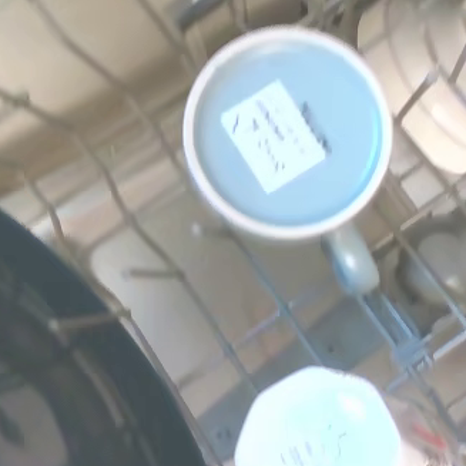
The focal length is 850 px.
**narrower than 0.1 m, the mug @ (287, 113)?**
yes

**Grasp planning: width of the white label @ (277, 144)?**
0.026 m

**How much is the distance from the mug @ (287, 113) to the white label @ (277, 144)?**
0.012 m

